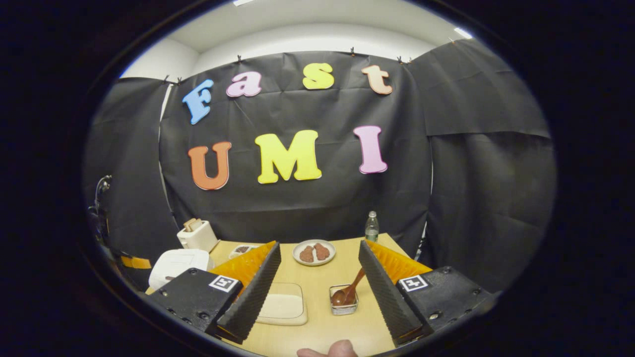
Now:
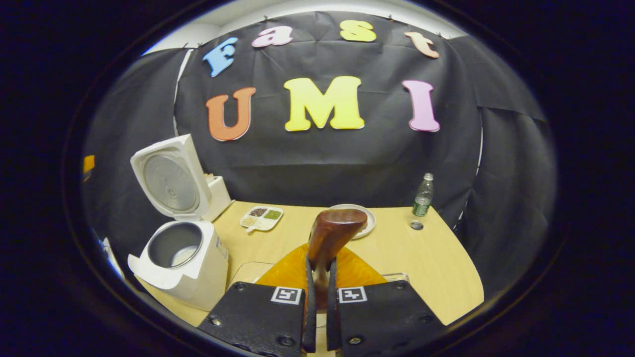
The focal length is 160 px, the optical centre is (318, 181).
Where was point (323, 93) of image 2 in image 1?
[287, 148]
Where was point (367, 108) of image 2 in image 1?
[323, 159]
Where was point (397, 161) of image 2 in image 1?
[352, 200]
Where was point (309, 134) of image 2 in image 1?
[278, 185]
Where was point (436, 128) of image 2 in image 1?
[384, 168]
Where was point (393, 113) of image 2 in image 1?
[345, 161]
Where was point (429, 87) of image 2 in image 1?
[378, 130]
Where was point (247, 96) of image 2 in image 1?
[224, 151]
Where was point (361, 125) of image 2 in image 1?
[319, 175]
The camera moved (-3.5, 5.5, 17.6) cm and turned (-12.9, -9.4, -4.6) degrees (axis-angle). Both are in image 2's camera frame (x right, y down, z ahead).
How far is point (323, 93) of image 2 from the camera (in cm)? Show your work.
Same point in image 1: (287, 148)
Lens distortion: too large to triangulate
Depth by eye ≈ 63.1 cm
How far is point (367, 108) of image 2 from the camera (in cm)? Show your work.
Same point in image 1: (323, 159)
Lens distortion: too large to triangulate
Depth by eye ≈ 63.0 cm
